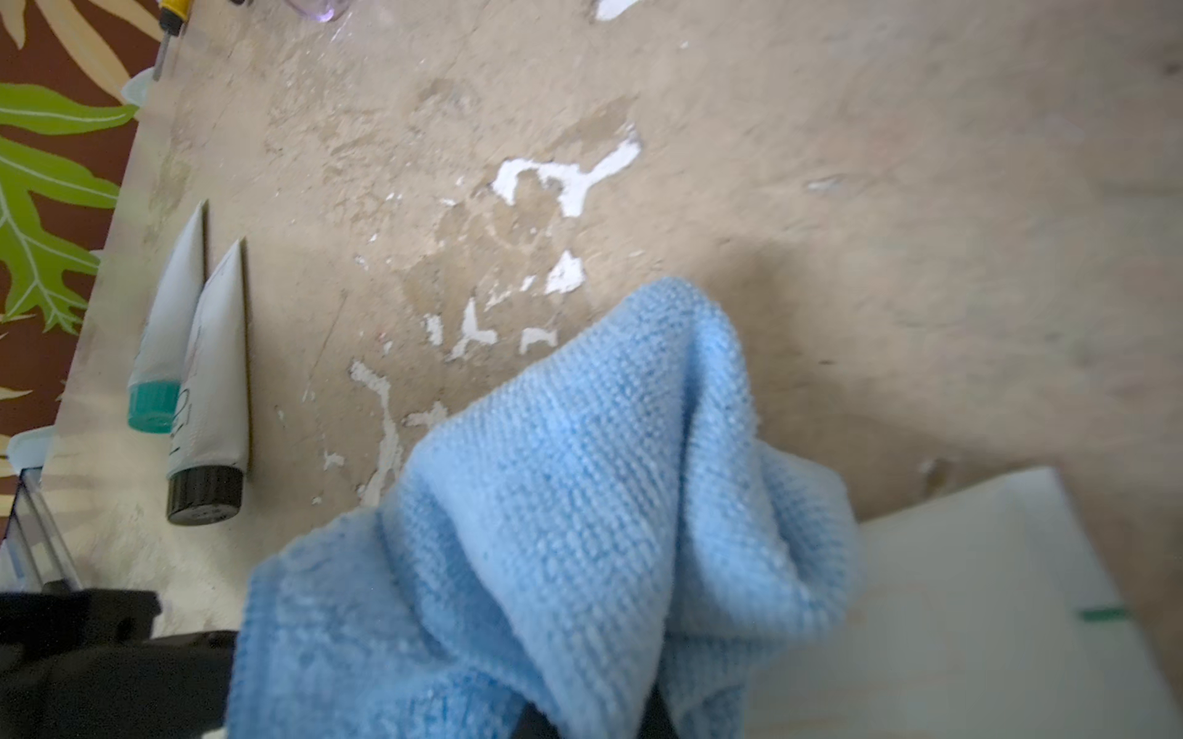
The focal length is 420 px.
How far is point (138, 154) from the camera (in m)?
0.413
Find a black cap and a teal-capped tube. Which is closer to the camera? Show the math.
Black cap: at (205, 496), depth: about 19.8 cm
Teal-capped tube: at (171, 332), depth: about 25.5 cm
Comparison: 19.8 < 25.5
Closer to the camera: black cap
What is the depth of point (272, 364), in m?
0.230
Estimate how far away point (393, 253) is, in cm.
19.1
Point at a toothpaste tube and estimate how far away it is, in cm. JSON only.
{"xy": [215, 385], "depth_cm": 22.3}
